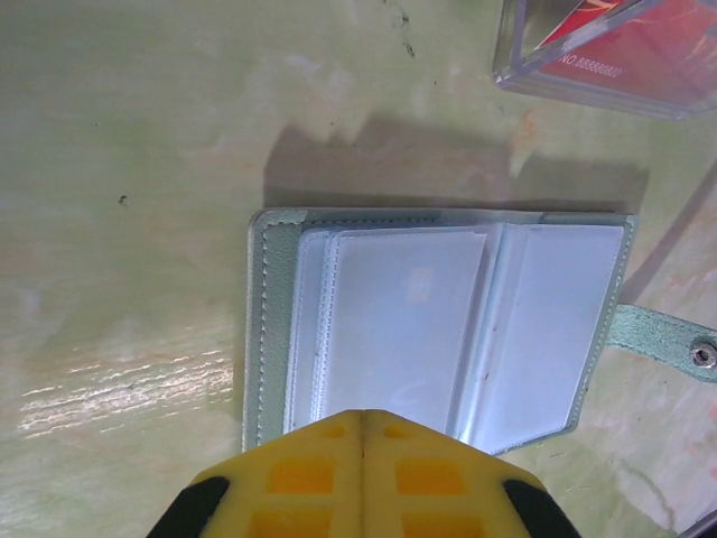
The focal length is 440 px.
Query: Can you tell how far pixel (677, 269) is from the camera?
Result: about 219 millimeters
Query: Range to pixel (286, 443)?
Result: about 75 millimeters
Query: Please determine whether pixel (409, 38) is closer to the camera than pixel (145, 66). Return a boolean.
Result: false
